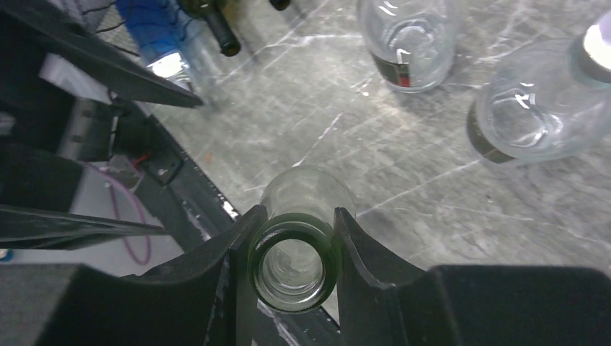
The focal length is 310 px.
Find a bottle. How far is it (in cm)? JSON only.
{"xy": [408, 27], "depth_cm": 26.1}
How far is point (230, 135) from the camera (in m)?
0.50
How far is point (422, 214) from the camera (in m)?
0.39
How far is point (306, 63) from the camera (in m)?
0.45
